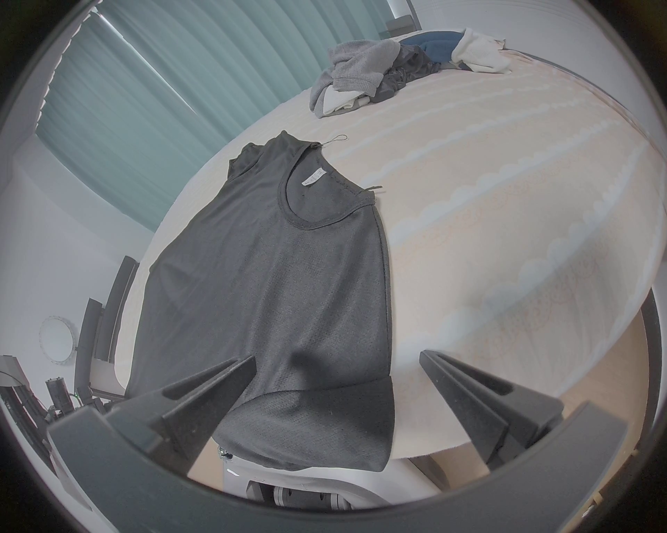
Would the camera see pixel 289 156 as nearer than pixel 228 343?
No

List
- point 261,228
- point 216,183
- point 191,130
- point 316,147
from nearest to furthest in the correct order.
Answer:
point 261,228, point 316,147, point 216,183, point 191,130

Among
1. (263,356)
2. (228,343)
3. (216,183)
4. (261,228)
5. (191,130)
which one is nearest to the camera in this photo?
(263,356)

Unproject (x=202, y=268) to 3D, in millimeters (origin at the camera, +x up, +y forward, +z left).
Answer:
(-2, 239, 201)

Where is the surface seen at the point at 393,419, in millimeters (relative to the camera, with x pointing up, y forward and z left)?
(-83, 77, -33)

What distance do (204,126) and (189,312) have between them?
1.756 m

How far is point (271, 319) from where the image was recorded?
0.453 feet

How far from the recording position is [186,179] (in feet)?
4.647

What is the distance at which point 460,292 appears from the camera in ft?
0.302

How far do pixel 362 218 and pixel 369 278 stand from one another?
0.177 feet

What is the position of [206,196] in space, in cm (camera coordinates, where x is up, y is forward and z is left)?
(21.4, 45.3, 38.3)

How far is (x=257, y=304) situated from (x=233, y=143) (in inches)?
43.51

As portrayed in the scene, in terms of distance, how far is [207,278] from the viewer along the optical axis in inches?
8.58

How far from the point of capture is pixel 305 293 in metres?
0.136

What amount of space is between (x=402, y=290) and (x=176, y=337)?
297mm

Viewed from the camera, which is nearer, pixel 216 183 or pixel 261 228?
pixel 261 228

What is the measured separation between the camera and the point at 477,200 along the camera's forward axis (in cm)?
10.9

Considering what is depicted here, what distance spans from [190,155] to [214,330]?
1.949m

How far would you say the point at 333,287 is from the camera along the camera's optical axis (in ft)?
0.417

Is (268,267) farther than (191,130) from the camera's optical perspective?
No

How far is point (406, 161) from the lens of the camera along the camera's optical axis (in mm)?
159

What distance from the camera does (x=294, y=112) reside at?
0.492m

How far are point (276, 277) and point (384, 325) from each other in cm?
10.1
